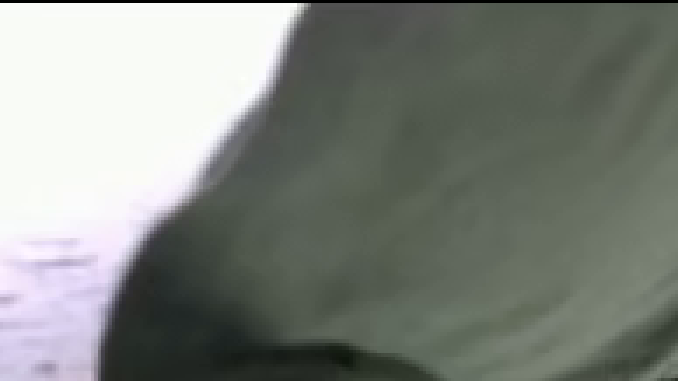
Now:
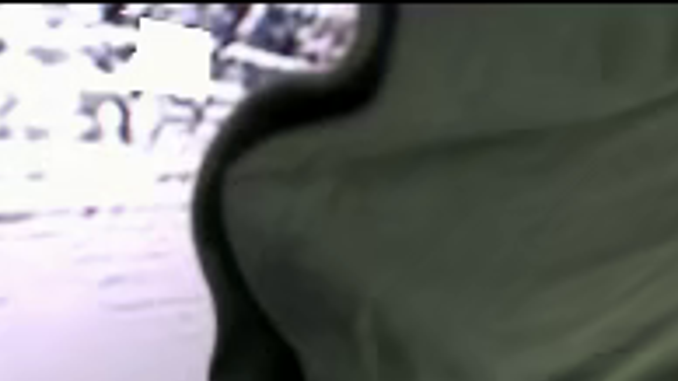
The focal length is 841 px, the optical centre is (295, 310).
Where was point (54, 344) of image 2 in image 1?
out of view
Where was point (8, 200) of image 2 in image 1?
out of view
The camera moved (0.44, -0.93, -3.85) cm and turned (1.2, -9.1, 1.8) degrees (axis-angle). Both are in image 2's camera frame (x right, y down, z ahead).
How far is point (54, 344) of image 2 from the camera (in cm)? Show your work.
Same point in image 1: out of view, so can't triangulate
Depth by eye: about 12.9 cm
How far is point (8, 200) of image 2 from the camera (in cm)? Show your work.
Same point in image 1: out of view, so can't triangulate
Depth by eye: about 10.9 cm
